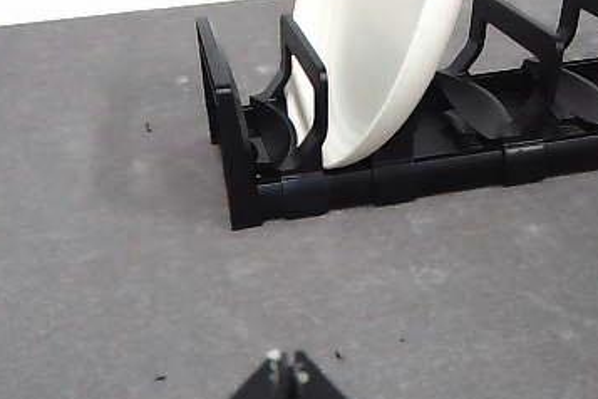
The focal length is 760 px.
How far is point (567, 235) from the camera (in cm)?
37.4
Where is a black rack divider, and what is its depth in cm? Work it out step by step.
Pixel: (463, 143)
Edges: (501, 0), (521, 183)
Apparent size = √((521 - 501)² + (183 - 0)²) = 184 px
Physical size ≈ 11.0 cm
Depth = focal length × physical size / apparent size = 760 × 11.0 / 184 = 45.4 cm
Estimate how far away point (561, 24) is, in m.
0.49
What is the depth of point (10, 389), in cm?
30.6
